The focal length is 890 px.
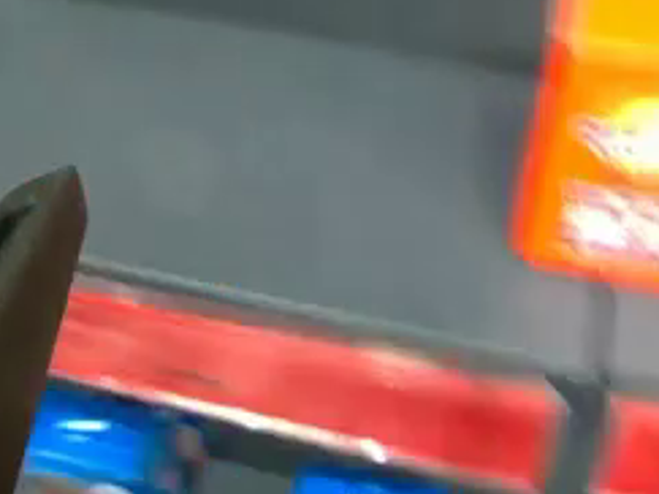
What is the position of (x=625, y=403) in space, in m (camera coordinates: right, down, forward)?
(0.095, 0.050, 0.282)

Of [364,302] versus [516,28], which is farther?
[516,28]

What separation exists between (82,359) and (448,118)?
175mm

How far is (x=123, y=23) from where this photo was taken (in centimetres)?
39.9

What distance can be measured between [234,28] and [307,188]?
0.328 feet

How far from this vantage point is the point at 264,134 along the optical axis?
0.356 meters

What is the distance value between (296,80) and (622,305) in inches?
6.40

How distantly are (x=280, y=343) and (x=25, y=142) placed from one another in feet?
0.449

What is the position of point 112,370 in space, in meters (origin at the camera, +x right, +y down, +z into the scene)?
(-0.085, 0.048, 0.354)

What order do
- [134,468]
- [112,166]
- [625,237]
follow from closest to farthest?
[625,237], [112,166], [134,468]

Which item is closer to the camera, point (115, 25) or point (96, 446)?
point (115, 25)

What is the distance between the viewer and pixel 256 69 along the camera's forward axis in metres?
0.379

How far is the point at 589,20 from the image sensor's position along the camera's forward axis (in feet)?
0.780

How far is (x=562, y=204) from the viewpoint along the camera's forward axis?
0.927 feet

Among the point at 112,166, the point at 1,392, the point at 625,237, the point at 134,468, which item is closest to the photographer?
the point at 1,392

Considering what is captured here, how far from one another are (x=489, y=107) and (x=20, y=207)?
27.4 centimetres

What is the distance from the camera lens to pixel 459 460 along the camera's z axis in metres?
0.313

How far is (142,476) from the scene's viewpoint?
560 mm

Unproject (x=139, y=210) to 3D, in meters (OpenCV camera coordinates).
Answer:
(-0.071, -0.014, 0.337)

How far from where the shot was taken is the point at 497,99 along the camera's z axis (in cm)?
36.1

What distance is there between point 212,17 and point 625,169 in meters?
0.212

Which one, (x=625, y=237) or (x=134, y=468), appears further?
(x=134, y=468)

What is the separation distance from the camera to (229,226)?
330 millimetres
